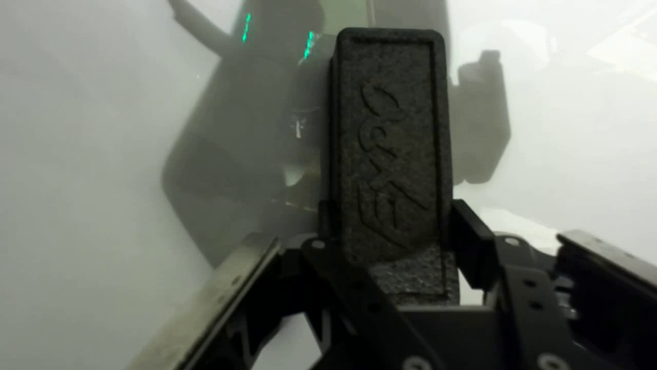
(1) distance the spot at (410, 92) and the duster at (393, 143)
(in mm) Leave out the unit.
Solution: 24
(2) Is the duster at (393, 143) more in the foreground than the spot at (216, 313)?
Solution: No
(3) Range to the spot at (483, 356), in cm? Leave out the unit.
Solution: 8
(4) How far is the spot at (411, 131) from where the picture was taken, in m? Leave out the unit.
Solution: 0.16
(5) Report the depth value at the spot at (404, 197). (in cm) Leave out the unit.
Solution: 15
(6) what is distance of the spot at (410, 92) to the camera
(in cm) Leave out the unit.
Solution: 16
